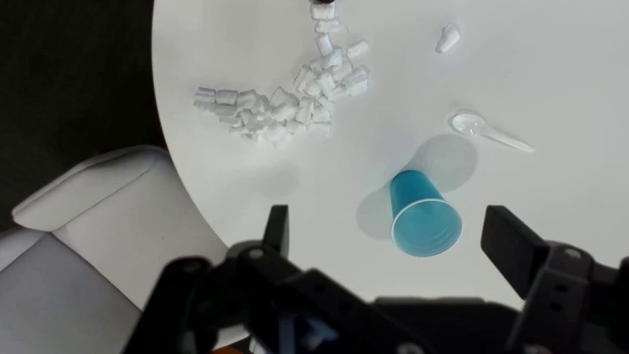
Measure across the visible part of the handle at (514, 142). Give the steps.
Actual size ≈ 8.7 cm
Edge pixels: (484, 129), (534, 150)
Apparent size = √((534 − 484)² + (150 − 129)²) = 54 px
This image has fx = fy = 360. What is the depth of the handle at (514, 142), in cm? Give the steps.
Distance from the camera = focal length × actual size ÷ apparent size = 360 × 8.7 ÷ 54 = 58.0 cm
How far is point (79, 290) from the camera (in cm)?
93.4
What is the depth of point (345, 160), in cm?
57.3
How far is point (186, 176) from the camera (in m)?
0.596
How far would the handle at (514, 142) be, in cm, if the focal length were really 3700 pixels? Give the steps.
Distance from the camera = focal length × actual size ÷ apparent size = 3700 × 8.7 ÷ 54 = 596.1 cm
